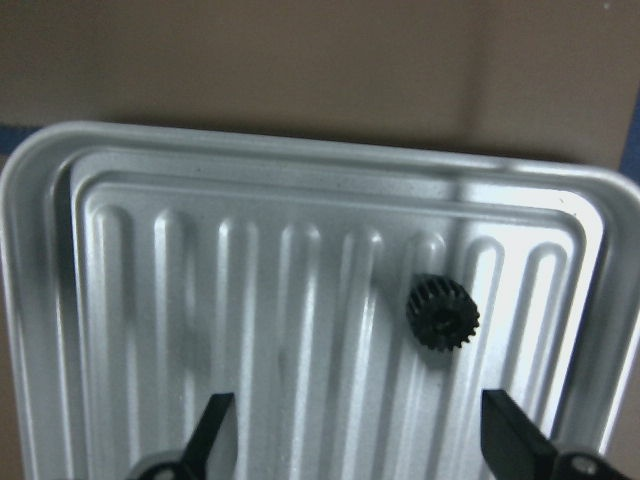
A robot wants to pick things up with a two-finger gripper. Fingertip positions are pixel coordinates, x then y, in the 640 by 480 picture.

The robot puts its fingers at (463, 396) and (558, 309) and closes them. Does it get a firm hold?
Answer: No

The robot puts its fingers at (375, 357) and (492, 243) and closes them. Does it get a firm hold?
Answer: Yes

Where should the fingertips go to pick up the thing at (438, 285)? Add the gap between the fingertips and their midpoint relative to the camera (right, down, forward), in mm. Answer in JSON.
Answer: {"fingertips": [[380, 341], [495, 273]], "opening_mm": 44, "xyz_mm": [38, 23, 155]}

